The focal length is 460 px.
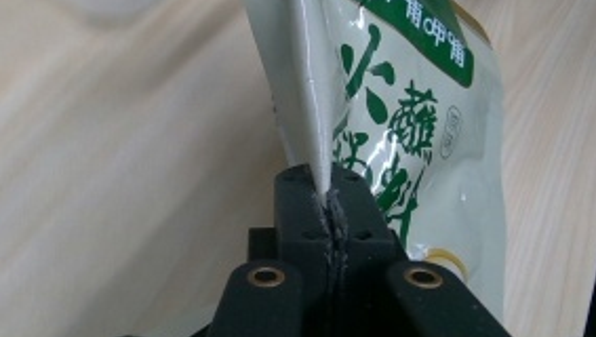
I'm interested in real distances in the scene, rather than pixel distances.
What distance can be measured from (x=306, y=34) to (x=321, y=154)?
0.024 m

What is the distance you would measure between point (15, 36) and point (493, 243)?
19.7 centimetres

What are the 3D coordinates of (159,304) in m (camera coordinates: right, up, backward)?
(-0.046, -0.044, -0.146)

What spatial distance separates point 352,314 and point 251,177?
9.9cm

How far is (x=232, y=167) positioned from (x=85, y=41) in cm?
8.1

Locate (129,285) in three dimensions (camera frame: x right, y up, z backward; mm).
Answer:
(-55, -38, -146)

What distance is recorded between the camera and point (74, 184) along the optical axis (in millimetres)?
156

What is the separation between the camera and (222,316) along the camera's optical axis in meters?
0.062

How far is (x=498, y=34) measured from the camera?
24.9 cm

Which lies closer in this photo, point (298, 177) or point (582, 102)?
point (298, 177)

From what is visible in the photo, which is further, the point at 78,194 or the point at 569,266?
the point at 569,266

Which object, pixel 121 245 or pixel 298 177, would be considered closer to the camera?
pixel 298 177

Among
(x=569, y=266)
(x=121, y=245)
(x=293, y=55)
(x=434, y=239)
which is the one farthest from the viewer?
(x=569, y=266)

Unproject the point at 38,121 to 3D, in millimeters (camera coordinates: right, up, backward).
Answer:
(-96, 18, -163)

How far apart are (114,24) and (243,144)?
0.251ft

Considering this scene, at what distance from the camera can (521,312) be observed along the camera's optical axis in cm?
17.8

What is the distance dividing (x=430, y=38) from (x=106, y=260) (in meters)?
0.121

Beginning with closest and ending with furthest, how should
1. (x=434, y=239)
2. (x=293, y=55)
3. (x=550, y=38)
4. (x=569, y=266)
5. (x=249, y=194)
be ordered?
(x=293, y=55) → (x=434, y=239) → (x=249, y=194) → (x=569, y=266) → (x=550, y=38)

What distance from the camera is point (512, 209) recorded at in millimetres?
199

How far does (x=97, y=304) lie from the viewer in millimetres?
142

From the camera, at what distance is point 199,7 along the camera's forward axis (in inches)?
8.06

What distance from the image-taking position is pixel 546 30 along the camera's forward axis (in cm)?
26.0

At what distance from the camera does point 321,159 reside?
0.095 metres
